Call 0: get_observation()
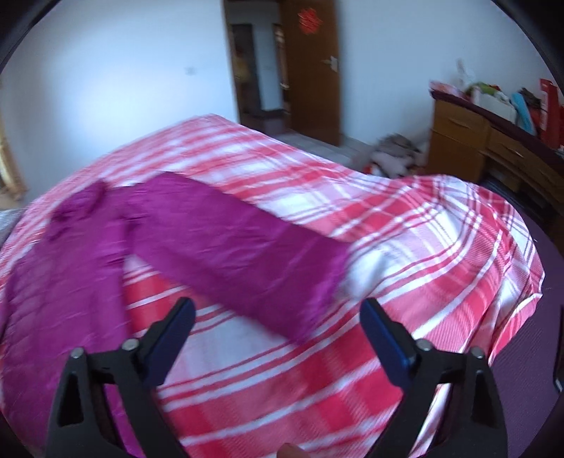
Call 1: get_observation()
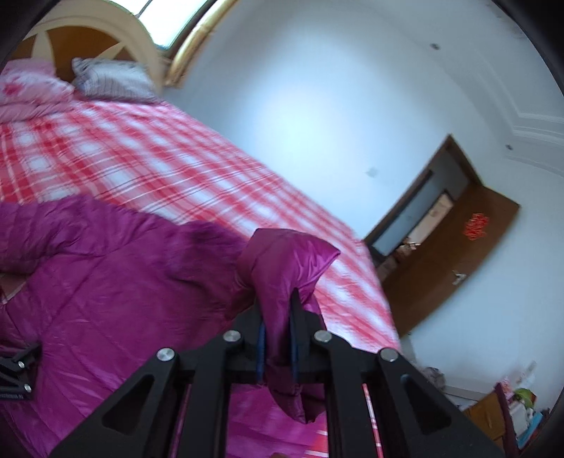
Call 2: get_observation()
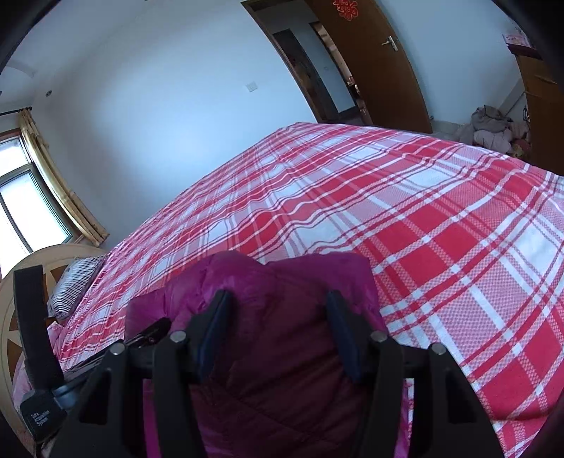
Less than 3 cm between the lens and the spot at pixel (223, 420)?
Nope

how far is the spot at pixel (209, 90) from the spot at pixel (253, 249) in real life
Around 200.5 cm

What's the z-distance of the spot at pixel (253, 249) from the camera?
Around 30.7 cm

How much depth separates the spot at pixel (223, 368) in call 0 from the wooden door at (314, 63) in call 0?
Around 150.0 cm

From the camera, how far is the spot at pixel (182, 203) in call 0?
Around 29.4 cm

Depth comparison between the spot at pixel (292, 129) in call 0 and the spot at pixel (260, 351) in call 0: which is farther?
The spot at pixel (292, 129) in call 0

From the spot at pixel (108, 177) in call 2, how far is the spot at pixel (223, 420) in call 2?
Around 258.0 cm

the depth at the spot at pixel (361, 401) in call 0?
Around 10.9 cm

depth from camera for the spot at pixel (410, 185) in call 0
Around 27.2 cm

